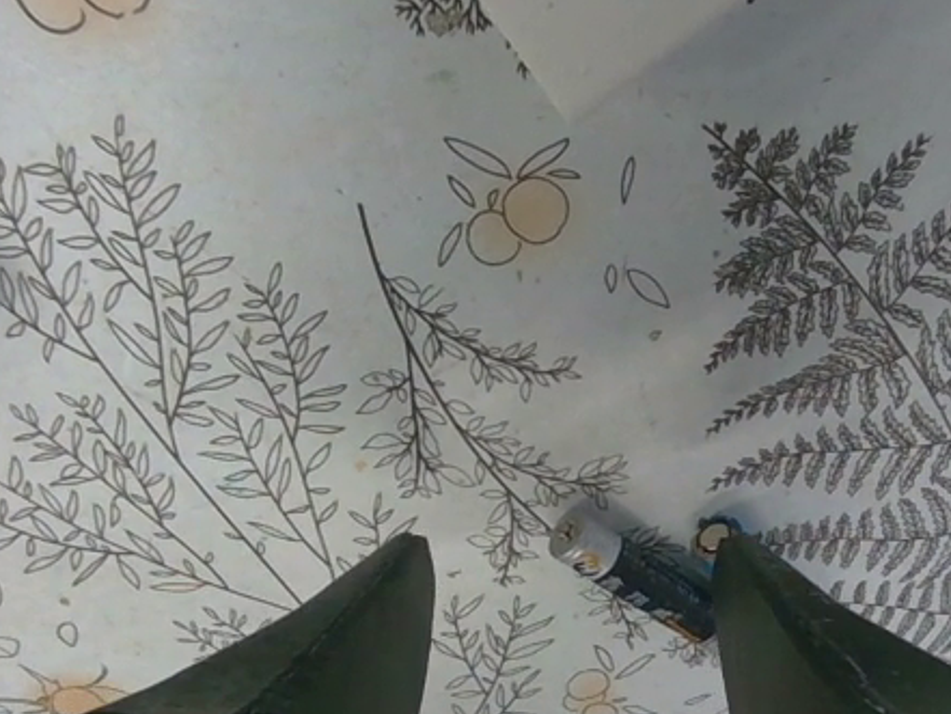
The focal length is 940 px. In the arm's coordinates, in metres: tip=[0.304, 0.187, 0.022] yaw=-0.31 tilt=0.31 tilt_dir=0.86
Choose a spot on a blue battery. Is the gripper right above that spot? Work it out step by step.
Blue battery: pixel (641, 570)
Going straight down, the gripper lands at: (558, 476)
Gap right in the picture ≈ 0.014 m
Gap up in the picture ≈ -0.022 m
Picture right, in the arm's axes = (cos(yaw), sin(yaw)) = (cos(-0.31), sin(-0.31)) = (0.952, -0.305)
Picture up, in the arm's axes = (-sin(yaw), cos(yaw)) = (0.305, 0.952)
Move = gap right × picture right + gap up × picture up = 0.014 × (0.952, -0.305) + (-0.022) × (0.305, 0.952) = (0.007, -0.025) m
Goal = tip + move = (0.304, 0.187) + (0.007, -0.025) = (0.311, 0.162) m
Distance to move = √(0.007² + (-0.025)²) = 0.026 m
Lined up (within 0.02 m)? 0.026 ≥ 0.02, so no
